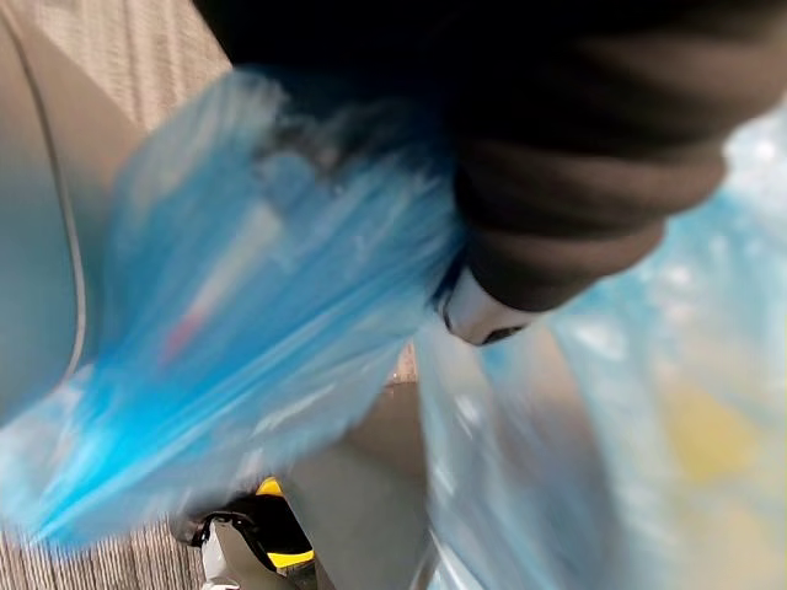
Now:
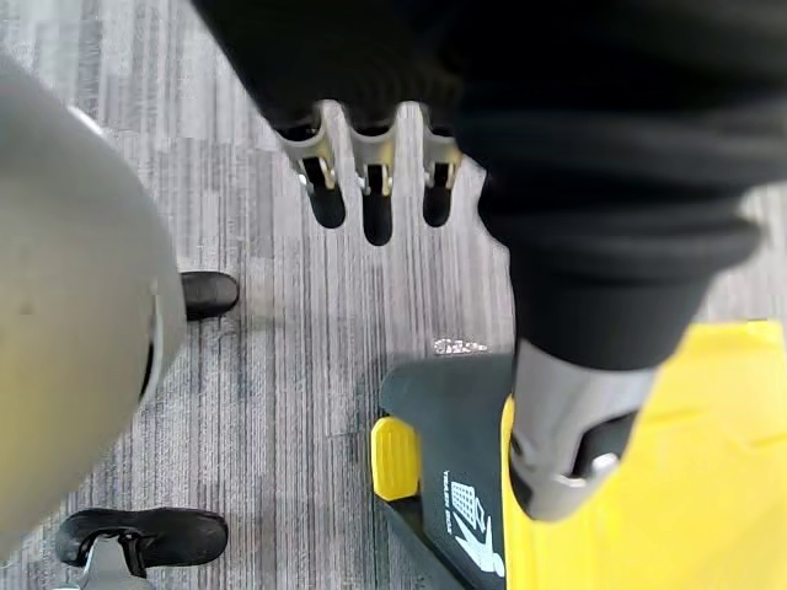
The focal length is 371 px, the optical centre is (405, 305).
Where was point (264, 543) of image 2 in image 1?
out of view
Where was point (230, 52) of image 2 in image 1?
on the gripper
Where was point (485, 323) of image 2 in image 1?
hidden
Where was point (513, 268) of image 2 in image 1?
on the gripper
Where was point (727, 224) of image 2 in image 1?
on the gripper
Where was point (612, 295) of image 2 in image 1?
on the gripper
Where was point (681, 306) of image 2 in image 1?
on the gripper
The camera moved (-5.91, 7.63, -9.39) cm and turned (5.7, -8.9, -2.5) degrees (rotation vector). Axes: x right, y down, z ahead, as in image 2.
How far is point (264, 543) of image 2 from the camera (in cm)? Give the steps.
In image 1: out of view, so can't triangulate
Estimated depth ≈ 54.6 cm
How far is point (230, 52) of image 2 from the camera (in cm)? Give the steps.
In image 1: it moves with the camera, so can't triangulate
Estimated depth ≈ 6.9 cm
